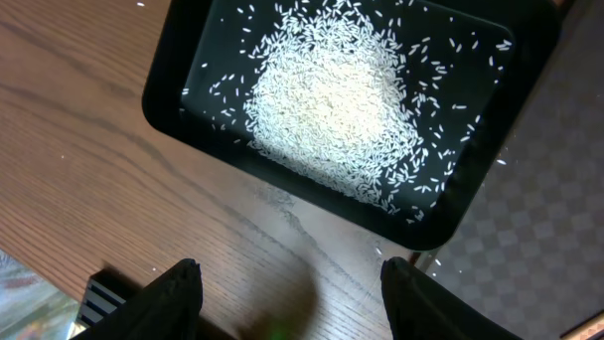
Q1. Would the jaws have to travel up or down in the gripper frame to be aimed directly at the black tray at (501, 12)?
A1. Up.

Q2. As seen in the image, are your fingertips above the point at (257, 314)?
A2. Yes.

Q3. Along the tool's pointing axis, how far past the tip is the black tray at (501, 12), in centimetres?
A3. 18.1 centimetres.

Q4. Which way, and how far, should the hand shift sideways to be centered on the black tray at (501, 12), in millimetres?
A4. Right: 152 millimetres.

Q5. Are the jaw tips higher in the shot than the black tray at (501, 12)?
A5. No.

